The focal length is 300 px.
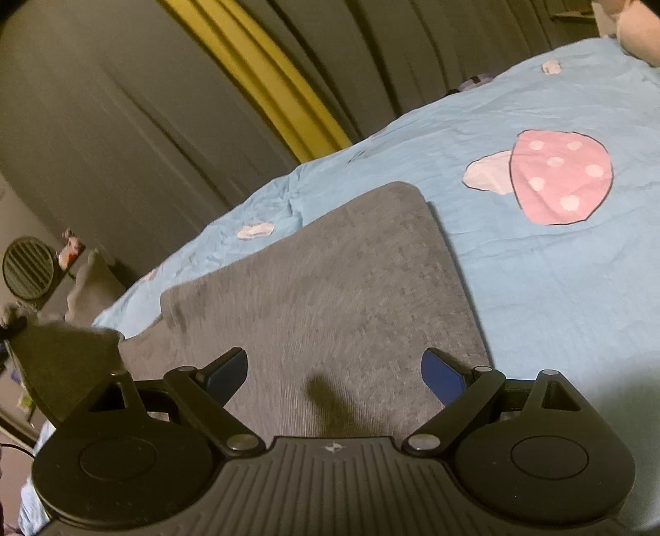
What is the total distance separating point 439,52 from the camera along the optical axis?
85.7cm

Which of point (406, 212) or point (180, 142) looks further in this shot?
point (180, 142)

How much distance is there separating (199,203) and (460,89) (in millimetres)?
1217

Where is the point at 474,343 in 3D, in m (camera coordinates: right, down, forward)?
(0.074, 0.034, 0.149)

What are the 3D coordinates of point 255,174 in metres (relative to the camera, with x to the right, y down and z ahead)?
(-0.321, -0.436, 1.202)

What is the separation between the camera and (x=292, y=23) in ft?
2.679

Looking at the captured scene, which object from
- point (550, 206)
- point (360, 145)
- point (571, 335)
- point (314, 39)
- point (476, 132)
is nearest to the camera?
point (571, 335)

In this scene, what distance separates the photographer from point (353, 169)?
1.334ft

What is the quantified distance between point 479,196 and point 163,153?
1.337m

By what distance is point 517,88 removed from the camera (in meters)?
0.312

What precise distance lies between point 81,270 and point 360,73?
1668 mm

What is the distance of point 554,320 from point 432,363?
8.6 centimetres

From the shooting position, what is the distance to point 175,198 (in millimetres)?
1288

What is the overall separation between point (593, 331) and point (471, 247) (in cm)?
11.0

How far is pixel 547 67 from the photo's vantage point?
301 millimetres

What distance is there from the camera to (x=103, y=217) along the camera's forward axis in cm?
135.7

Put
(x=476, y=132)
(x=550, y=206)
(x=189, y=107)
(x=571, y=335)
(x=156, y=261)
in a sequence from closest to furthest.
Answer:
(x=571, y=335) < (x=550, y=206) < (x=476, y=132) < (x=189, y=107) < (x=156, y=261)

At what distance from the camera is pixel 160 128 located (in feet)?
3.433

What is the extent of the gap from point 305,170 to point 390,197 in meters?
0.354

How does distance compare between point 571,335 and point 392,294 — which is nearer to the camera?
point 571,335

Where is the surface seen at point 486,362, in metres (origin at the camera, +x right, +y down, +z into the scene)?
(0.078, 0.042, 0.139)

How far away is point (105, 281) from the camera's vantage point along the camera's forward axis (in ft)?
4.578

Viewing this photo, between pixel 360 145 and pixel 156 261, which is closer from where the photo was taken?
pixel 360 145
